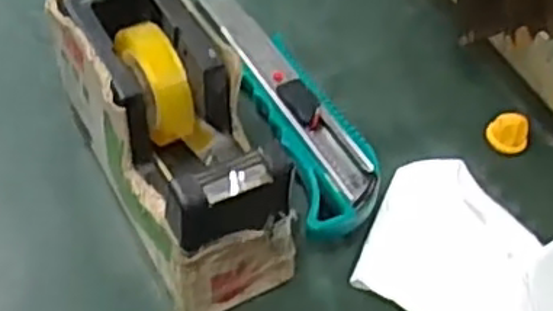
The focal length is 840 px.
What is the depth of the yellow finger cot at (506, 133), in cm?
42.6
